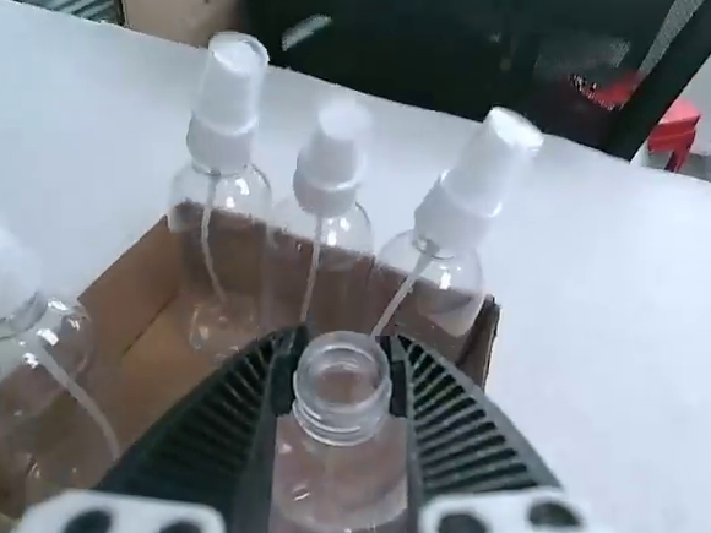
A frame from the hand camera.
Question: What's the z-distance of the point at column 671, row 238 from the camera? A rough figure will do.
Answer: 39 centimetres

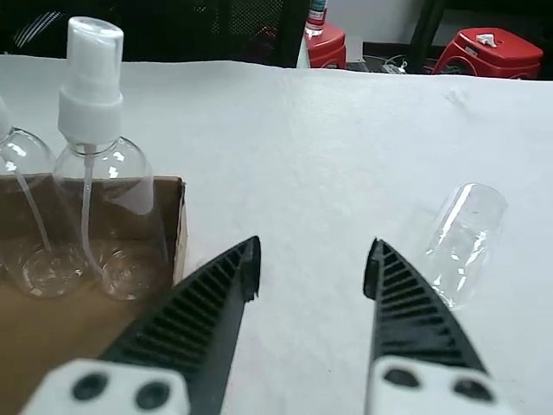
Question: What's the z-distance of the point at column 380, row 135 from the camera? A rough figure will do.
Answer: 37 centimetres

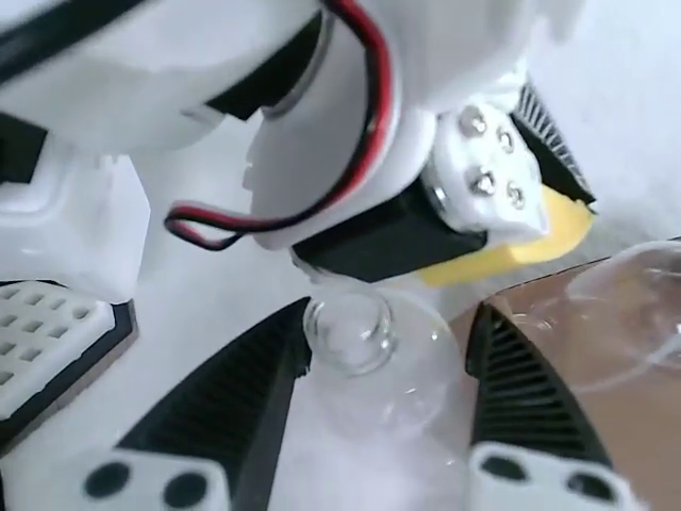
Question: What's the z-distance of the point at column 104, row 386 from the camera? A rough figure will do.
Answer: 18 centimetres

